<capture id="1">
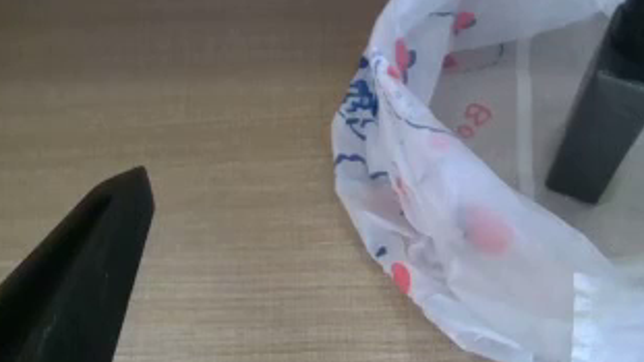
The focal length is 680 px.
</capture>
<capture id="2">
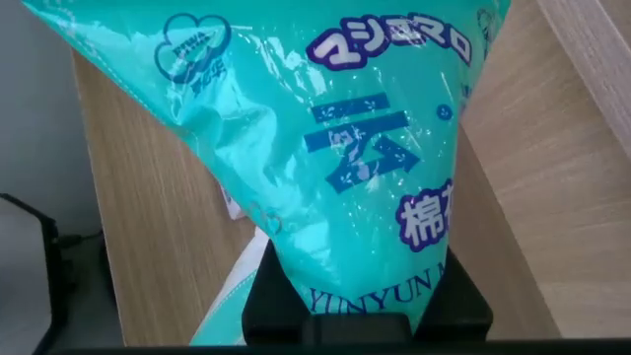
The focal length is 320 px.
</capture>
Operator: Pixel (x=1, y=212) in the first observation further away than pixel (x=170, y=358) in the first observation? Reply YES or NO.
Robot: YES.
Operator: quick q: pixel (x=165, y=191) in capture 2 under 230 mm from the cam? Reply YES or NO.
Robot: NO.
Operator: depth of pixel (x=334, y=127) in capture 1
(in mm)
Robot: 384
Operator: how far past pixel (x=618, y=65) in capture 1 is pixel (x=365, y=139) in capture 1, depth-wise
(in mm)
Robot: 64
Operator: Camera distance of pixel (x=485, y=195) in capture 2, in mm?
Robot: 440
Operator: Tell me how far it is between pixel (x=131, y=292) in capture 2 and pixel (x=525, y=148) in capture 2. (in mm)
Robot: 458
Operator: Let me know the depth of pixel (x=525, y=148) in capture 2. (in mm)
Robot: 396
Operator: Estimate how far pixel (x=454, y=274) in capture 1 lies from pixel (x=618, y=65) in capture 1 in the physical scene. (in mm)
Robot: 122
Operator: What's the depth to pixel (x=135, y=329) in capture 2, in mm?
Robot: 271
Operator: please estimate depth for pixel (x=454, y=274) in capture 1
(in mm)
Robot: 302
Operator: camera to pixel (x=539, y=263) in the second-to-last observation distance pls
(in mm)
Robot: 274
